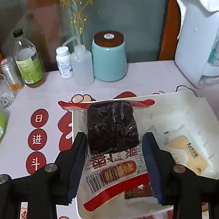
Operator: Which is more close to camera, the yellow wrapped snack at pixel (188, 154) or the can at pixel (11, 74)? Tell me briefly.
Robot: Closer: the yellow wrapped snack
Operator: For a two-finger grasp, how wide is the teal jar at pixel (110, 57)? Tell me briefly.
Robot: 3.9 inches
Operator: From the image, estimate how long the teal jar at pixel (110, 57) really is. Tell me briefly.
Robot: Somewhere around 6.2 inches.
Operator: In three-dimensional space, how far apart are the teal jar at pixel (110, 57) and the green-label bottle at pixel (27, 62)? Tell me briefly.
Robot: Close to 9.5 inches.
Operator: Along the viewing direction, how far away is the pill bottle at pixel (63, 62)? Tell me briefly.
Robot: About 19.1 inches.
